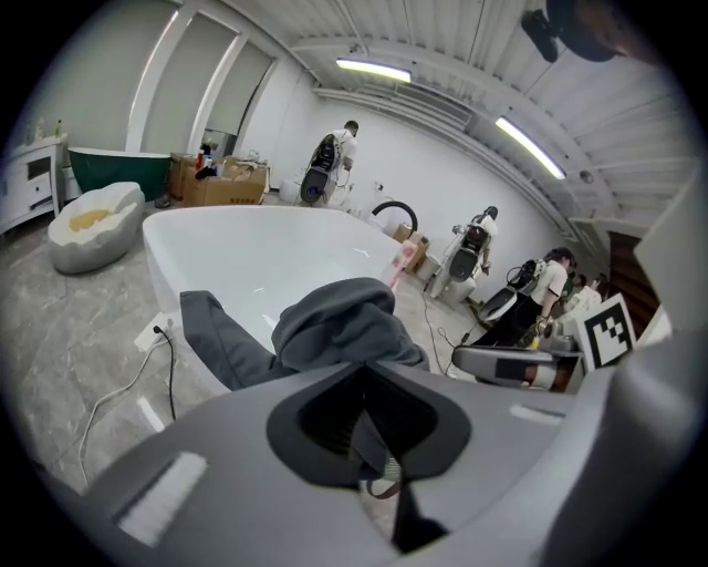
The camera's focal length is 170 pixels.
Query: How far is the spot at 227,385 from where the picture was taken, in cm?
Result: 17.3 centimetres.
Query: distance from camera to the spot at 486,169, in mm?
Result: 2328 millimetres.
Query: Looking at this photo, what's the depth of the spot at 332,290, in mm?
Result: 209 millimetres.
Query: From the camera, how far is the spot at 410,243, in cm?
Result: 45.1 centimetres.
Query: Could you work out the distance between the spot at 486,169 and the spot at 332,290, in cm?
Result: 383.8 centimetres.
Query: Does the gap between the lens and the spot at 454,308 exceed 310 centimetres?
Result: No.
